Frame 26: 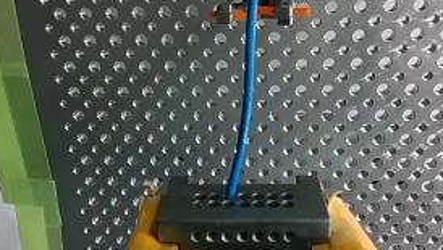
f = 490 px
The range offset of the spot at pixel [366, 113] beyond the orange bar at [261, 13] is 173mm.
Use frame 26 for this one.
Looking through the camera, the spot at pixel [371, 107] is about 366mm away.
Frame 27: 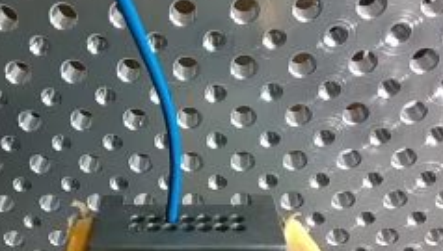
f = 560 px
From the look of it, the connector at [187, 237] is 119mm from the camera.
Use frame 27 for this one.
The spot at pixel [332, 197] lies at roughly 229mm from the camera.
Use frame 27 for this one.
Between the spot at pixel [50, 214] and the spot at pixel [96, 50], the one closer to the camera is the spot at pixel [96, 50].
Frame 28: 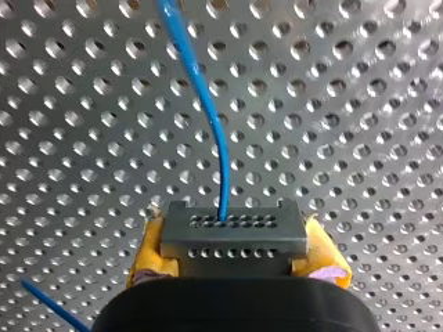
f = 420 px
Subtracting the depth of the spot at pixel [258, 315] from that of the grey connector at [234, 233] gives 47mm.
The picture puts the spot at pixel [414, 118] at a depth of 223mm.
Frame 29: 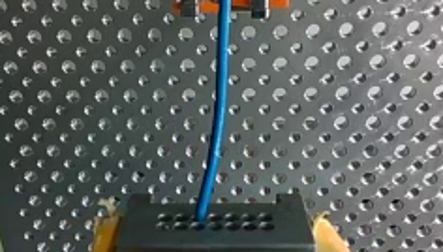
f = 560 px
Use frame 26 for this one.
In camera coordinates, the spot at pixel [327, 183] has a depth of 397mm.
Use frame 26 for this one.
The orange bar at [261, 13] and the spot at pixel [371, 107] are 199mm apart.
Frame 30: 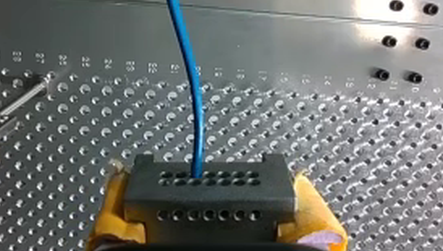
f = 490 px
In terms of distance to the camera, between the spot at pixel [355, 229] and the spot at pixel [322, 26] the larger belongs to the spot at pixel [355, 229].
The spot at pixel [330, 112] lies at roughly 457mm from the camera.
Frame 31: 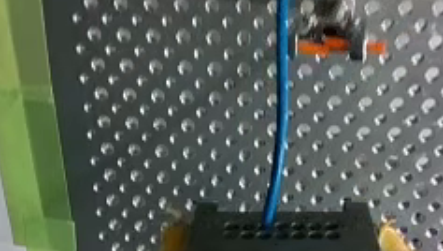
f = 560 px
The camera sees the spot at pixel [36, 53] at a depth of 399mm.
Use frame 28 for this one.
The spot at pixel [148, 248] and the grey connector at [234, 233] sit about 27mm from each other.
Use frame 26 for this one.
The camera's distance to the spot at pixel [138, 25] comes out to 368mm.
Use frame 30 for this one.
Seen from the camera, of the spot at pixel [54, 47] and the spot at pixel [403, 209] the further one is the spot at pixel [403, 209].
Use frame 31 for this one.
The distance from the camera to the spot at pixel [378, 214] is 379mm.
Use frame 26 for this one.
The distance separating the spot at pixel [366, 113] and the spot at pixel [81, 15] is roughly 226mm.
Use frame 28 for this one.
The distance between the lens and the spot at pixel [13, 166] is 255mm.
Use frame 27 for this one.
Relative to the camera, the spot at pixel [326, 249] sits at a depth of 245mm.
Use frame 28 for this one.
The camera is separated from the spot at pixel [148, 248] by 128mm.
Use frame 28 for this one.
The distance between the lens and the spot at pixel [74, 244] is 296mm.
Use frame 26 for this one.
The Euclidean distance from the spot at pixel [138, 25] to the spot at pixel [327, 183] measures 195mm.
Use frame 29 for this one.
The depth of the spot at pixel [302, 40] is 359mm.
